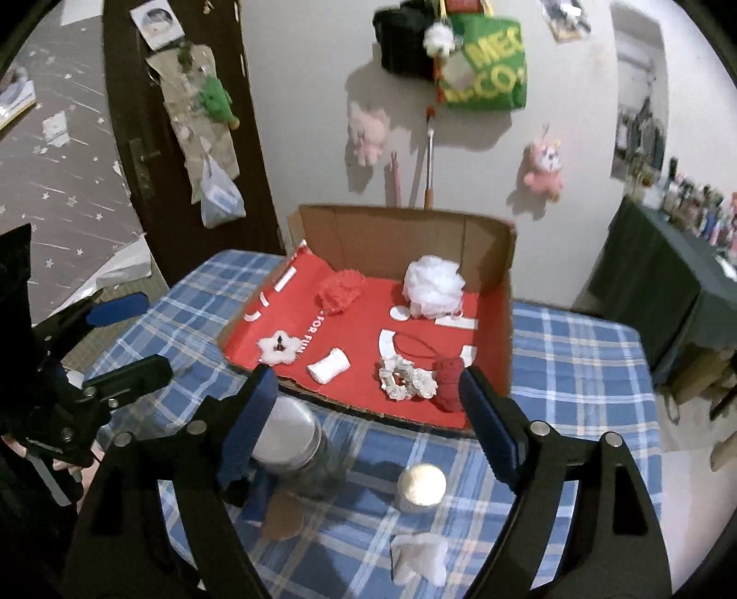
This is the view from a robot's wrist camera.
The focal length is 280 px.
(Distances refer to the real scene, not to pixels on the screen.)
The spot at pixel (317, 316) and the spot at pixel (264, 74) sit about 141.1cm from each other.
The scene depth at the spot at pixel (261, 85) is 113.0cm.
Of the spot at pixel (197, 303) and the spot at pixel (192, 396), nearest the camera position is the spot at pixel (192, 396).
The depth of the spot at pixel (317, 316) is 45.0cm.
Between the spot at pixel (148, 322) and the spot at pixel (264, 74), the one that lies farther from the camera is the spot at pixel (264, 74).
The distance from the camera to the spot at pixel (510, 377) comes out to 24.7cm.
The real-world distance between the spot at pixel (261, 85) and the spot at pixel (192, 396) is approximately 150.6cm.
